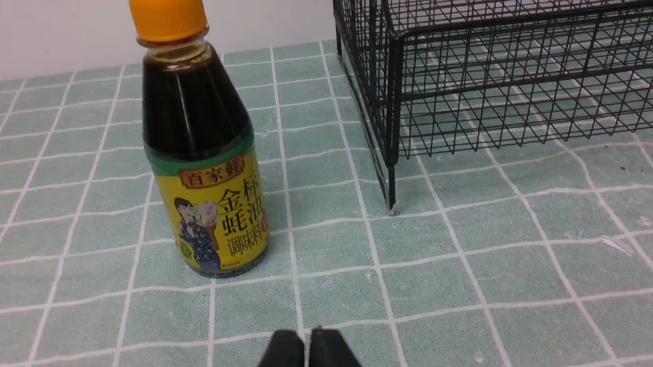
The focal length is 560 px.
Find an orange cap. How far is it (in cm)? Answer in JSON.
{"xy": [168, 19], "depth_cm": 23.1}
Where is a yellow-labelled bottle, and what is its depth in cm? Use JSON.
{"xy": [195, 119], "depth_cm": 25.6}
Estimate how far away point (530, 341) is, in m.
0.273
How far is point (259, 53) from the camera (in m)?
0.547
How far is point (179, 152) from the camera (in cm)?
26.3
